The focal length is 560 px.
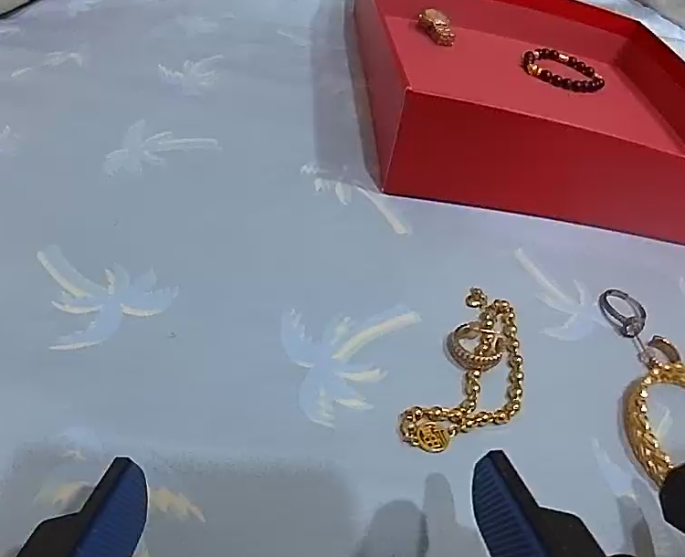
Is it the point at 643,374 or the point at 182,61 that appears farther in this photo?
the point at 182,61

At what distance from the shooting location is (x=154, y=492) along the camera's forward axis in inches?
4.93

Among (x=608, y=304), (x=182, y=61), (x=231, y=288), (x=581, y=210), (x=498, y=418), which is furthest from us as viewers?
(x=182, y=61)

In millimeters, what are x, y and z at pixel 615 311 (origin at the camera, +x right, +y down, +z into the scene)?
(109, 12, 205)

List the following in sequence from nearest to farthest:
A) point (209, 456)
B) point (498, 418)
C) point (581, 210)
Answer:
point (209, 456)
point (498, 418)
point (581, 210)

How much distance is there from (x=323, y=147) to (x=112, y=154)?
94mm

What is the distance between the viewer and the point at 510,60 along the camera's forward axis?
1.234 feet

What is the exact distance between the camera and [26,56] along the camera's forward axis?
287 mm

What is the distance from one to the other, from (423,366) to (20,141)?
0.654 ft

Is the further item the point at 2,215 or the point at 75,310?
the point at 2,215

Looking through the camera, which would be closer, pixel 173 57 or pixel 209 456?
pixel 209 456

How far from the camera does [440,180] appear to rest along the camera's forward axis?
227mm

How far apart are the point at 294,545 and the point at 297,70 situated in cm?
26.1

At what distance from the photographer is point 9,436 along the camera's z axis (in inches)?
4.95

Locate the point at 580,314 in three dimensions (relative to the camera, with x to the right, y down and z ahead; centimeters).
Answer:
(9.1, 1.3, 20.1)

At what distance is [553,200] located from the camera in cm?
23.4

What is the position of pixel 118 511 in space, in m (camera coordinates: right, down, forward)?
(-0.041, 0.042, 0.090)

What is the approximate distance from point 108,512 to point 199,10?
0.363 meters

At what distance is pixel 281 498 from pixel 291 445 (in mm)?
16

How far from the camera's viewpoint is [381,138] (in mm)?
244

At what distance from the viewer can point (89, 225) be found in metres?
0.188

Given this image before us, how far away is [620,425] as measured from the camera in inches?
6.51

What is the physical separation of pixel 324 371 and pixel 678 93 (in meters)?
0.358
